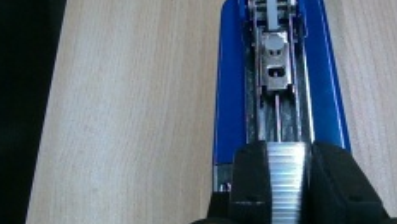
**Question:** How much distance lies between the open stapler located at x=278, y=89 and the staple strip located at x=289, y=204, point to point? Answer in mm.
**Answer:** 54 millimeters

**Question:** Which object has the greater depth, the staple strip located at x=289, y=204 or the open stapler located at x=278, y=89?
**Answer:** the open stapler

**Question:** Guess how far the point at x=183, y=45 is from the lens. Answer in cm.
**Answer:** 19.0 centimeters

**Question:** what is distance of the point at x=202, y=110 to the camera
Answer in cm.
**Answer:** 17.4 centimeters

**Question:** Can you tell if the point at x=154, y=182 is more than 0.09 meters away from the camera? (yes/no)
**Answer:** yes

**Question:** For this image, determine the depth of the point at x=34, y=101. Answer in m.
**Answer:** 0.236 meters

